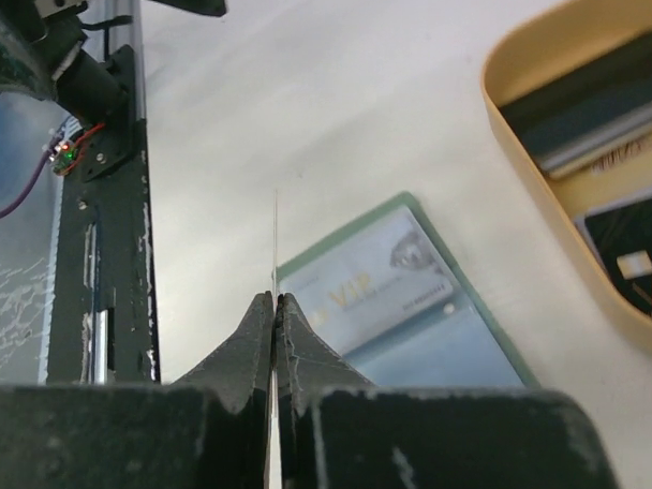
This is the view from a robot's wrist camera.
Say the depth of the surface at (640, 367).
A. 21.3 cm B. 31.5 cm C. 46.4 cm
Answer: A
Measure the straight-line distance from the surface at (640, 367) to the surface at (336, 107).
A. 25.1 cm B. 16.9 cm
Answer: A
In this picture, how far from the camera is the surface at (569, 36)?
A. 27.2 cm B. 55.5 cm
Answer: A
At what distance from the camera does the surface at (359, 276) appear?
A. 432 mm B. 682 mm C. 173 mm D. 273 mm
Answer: D
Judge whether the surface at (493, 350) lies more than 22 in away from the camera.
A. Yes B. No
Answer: B
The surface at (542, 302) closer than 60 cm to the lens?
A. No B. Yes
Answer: B
